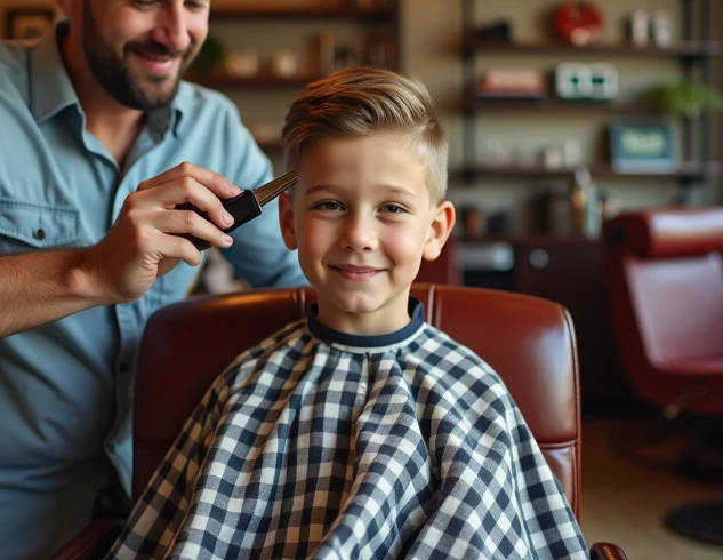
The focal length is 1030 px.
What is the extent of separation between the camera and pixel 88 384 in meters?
1.58

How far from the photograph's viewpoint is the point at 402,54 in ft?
19.3

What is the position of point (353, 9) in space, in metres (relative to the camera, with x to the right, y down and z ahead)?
(-0.05, -1.52, 5.74)

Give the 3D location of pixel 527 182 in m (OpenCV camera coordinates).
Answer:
(0.97, -0.57, 6.06)

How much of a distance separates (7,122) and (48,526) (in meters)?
0.62

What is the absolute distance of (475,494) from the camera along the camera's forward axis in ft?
4.34

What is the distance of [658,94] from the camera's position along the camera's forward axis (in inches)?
227

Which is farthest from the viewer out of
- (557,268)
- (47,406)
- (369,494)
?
(557,268)

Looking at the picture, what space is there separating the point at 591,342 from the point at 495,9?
2.05 metres

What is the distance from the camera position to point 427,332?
1.57 m

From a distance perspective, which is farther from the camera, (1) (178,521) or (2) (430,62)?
(2) (430,62)

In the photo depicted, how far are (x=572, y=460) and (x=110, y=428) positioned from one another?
2.35 feet

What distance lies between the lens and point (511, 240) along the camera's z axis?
525 centimetres

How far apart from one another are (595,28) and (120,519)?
4936mm

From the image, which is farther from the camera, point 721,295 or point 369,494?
point 721,295

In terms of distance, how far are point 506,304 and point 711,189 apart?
4823 millimetres

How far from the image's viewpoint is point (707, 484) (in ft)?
14.1

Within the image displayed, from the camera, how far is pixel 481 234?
5.78m

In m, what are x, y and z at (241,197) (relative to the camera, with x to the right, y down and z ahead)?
(-0.15, -0.10, 1.24)

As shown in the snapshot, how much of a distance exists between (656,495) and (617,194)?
2.35m

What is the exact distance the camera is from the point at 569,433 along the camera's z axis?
1554mm

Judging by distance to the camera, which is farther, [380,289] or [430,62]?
[430,62]

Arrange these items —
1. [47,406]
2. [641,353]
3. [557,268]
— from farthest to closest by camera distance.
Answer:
[557,268] → [641,353] → [47,406]
